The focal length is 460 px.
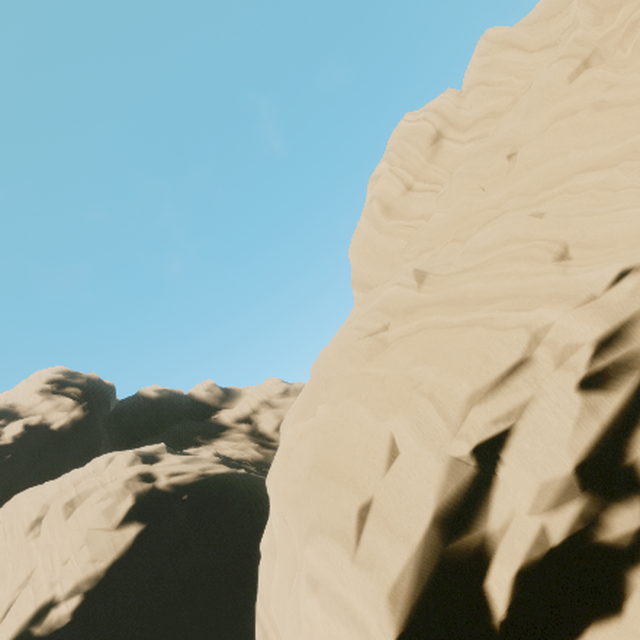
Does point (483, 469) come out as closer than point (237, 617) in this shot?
Yes

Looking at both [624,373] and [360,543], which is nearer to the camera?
[624,373]

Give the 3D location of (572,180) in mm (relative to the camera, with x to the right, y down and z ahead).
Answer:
(6905, -3770, 13232)

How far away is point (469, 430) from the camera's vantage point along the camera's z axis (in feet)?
28.0

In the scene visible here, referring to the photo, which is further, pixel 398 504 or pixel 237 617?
pixel 237 617

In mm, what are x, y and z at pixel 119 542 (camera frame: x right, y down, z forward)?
(-18622, 20686, 41321)

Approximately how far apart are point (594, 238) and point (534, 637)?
8075 mm

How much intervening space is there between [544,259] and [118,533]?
148 ft

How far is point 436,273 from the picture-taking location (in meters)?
13.0

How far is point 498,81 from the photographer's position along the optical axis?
74.6 feet

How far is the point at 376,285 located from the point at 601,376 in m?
14.2

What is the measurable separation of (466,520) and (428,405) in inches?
86.6

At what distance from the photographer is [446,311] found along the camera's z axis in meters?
10.7

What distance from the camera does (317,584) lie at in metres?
9.56

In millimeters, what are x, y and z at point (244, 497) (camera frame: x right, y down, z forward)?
(-8776, 20619, 52343)

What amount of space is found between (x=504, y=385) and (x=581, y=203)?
248 inches

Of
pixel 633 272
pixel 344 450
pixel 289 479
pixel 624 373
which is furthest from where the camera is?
pixel 289 479

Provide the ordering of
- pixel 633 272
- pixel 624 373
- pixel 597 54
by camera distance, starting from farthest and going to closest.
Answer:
pixel 597 54 → pixel 633 272 → pixel 624 373

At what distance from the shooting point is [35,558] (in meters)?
41.9

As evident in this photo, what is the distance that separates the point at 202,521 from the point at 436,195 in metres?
41.3

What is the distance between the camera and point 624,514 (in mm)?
7724

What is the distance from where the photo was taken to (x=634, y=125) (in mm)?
13730

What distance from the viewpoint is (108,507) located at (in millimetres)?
44358
